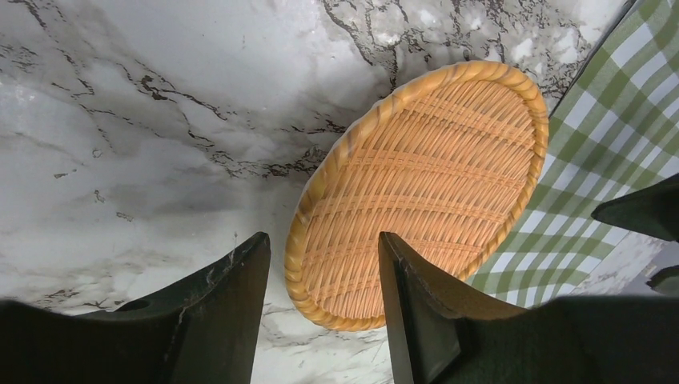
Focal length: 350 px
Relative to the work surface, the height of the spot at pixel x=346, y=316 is 2.0 cm.
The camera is 13.1 cm above the work surface.
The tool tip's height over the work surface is 3.3 cm.
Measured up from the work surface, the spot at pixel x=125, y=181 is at 0.0 cm.
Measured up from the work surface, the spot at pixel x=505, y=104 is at 1.8 cm.
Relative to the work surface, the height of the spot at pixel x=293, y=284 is 2.4 cm.
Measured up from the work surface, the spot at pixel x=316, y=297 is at 2.0 cm.
